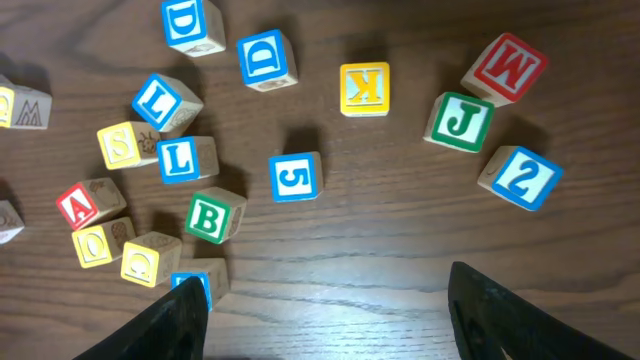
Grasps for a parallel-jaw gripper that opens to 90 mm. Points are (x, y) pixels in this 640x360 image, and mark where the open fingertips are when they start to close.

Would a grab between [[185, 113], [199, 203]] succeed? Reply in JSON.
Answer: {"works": false, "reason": "blocked"}

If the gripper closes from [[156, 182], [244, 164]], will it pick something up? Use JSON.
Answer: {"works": true}

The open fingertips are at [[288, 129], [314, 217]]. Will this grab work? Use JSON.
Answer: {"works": true}

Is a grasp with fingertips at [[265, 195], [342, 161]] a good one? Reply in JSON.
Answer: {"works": true}

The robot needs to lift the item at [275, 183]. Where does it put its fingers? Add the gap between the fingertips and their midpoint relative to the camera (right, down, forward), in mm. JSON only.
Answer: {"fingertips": [[267, 175], [337, 172]], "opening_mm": 53, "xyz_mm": [-11, -3, 236]}

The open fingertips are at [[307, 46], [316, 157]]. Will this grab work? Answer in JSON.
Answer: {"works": false, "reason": "misses"}

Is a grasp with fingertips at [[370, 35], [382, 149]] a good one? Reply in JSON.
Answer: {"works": true}

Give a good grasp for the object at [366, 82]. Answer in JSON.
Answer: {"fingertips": [[328, 95], [405, 92]]}

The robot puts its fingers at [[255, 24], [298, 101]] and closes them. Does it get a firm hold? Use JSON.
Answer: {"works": true}

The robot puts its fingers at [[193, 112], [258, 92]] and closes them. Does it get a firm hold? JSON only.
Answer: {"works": false, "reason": "finger_hits_object"}

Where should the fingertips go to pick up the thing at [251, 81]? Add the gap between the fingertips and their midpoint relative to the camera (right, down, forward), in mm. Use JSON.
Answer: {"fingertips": [[238, 74], [309, 56]], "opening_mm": 53, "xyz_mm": [-31, -80, 231]}

